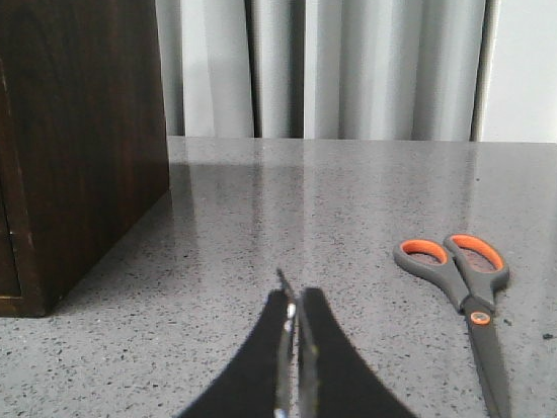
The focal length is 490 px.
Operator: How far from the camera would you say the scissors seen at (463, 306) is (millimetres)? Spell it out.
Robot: Three hundred six millimetres.
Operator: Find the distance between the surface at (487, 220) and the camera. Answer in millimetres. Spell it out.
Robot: Four hundred forty-seven millimetres.
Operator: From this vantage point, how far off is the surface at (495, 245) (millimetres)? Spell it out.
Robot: Three hundred ninety-nine millimetres.
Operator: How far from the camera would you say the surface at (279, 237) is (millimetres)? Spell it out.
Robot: Four hundred nineteen millimetres.
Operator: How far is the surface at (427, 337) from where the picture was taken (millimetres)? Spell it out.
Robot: Two hundred eighty-seven millimetres.
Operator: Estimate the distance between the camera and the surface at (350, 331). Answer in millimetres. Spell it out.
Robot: Two hundred ninety-five millimetres.
